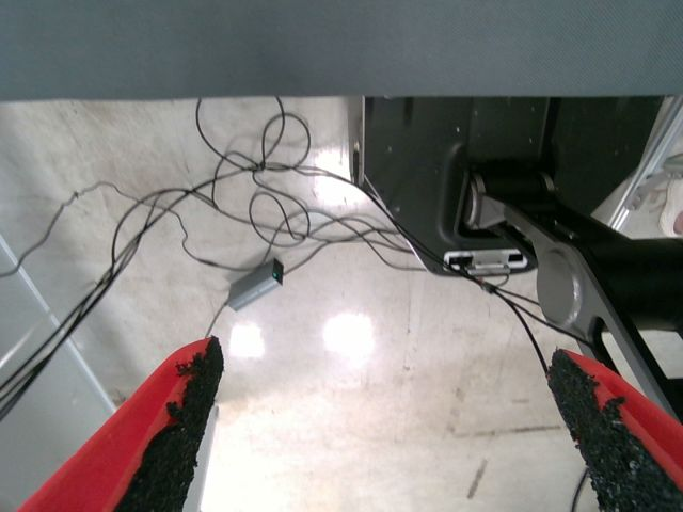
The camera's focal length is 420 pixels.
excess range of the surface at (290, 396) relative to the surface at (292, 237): 2.0ft
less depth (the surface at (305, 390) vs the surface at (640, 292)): the surface at (640, 292)
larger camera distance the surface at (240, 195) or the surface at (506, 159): the surface at (240, 195)
